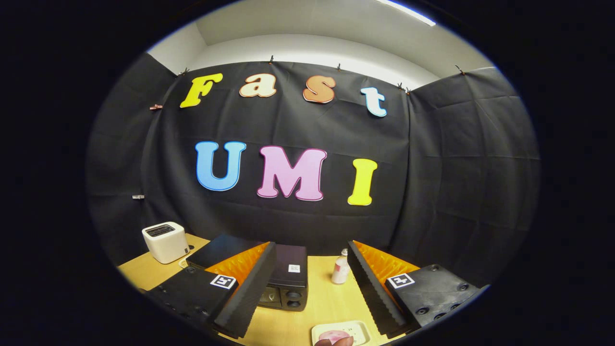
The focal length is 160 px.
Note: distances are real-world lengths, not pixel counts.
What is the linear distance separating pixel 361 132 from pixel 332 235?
694 millimetres

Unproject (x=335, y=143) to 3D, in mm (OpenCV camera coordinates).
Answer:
(130, -224, 831)

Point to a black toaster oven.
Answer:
(289, 276)

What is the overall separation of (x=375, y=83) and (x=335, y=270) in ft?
4.270

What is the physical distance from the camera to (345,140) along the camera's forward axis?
0.839m

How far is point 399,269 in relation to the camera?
2.97 inches

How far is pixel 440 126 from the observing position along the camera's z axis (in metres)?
0.675

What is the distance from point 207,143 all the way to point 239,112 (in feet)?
0.889

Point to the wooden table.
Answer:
(326, 303)

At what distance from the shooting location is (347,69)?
2.797ft

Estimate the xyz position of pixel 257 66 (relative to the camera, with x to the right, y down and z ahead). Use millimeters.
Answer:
(-375, -891, 760)

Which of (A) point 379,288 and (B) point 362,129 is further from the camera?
(B) point 362,129

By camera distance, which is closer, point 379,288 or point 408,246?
point 379,288

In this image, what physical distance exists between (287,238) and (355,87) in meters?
1.155

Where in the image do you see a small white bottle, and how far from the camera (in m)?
[340,269], 0.470 m

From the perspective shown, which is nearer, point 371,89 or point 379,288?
point 379,288

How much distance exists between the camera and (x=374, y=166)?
0.861 m

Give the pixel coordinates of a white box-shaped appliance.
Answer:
(166, 241)

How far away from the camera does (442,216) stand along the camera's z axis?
0.640 meters

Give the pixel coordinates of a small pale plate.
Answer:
[358,328]

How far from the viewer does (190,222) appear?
28.39 inches

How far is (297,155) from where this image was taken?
804 millimetres
